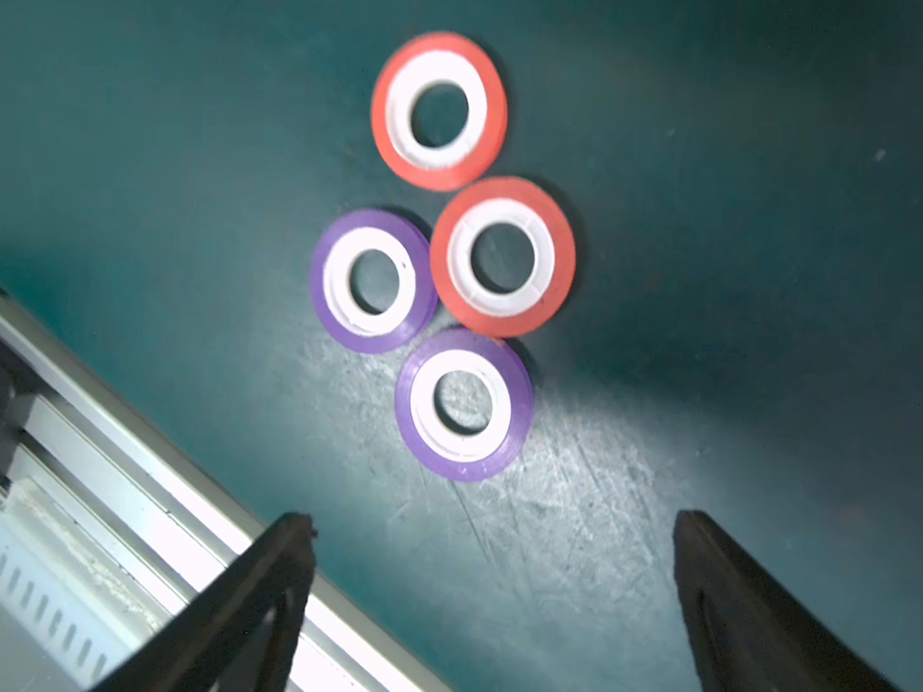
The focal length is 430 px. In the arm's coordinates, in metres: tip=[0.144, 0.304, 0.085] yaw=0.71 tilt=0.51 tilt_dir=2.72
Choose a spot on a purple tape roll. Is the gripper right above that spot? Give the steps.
Purple tape roll: pixel (458, 457)
Spot straight below the gripper: (525, 443)
Gap right in the image ≈ -0.026 m
Gap up in the image ≈ -0.007 m
Image right, in the arm's axes = (cos(yaw), sin(yaw)) = (cos(0.71), sin(0.71)) = (0.758, 0.652)
Image up, in the arm's axes = (-sin(yaw), cos(yaw)) = (-0.652, 0.758)
Move = gap right × image right + gap up × image up = -0.026 × (0.758, 0.652) + (-0.007) × (-0.652, 0.758) = (-0.015, -0.022) m
New position = tip + move = (0.144, 0.304) + (-0.015, -0.022) = (0.129, 0.282) m
Distance to move = √((-0.015)² + (-0.022)²) = 0.027 m
Lined up (within 0.02 m)? 0.027 ≥ 0.02, so no
